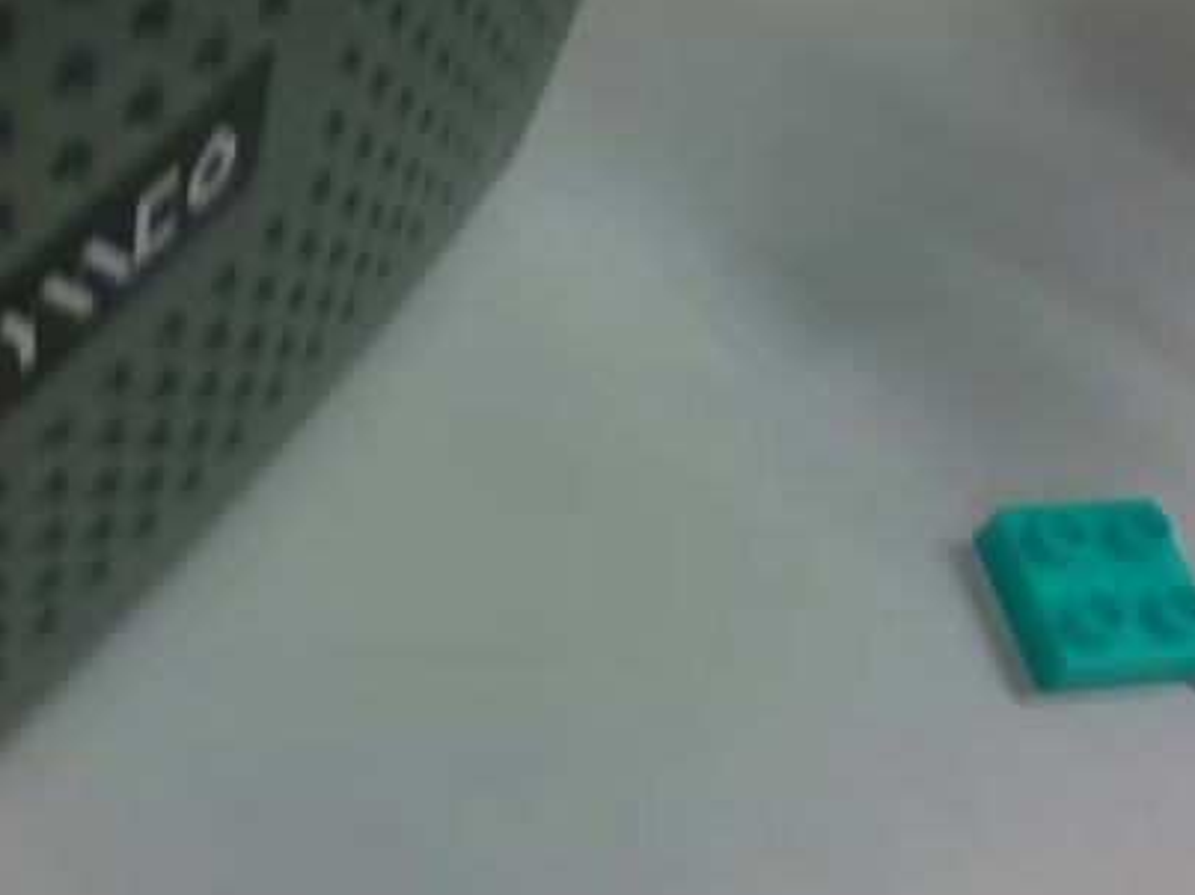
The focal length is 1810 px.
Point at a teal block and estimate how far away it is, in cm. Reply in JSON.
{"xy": [1104, 605], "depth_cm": 30.6}
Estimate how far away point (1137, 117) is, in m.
0.391
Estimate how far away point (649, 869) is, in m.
0.277
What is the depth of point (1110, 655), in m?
0.303
